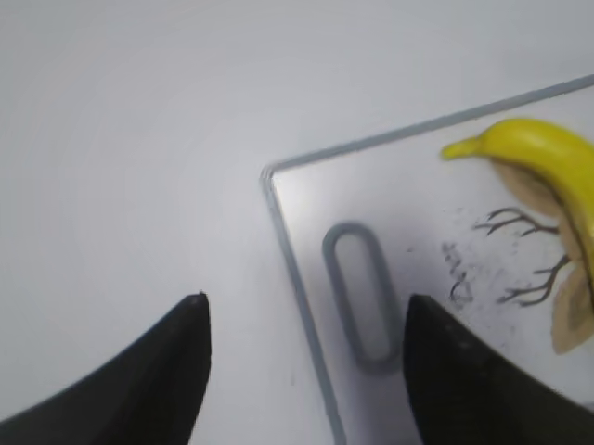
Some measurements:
**Question:** Determine whether point (501, 415) is positioned farther from the camera than point (395, 149).
**Answer:** no

**Question:** Camera-to-point (451, 26) range, in centimeters?
**Answer:** 32.7

**Question:** Guess how far point (428, 316) is from the lens. I need it in centimeters.
**Answer:** 10.4

**Question:** What's the camera's distance to point (258, 201), in centimeters?
**Answer:** 32.8

**Question:** Could you work out the distance between point (395, 149) and point (555, 199), in centimeters?
**Answer:** 11.2

**Question:** How far is point (428, 316) from point (451, 26), in centimeters?
**Answer:** 28.2

**Question:** Give the depth of point (159, 25) relative to the camera. I need it in centimeters.
**Answer:** 33.8

**Question:** Tell me how far into the scene point (555, 199) sits, measured from the camera. I need it in centimeters.
**Answer:** 31.2

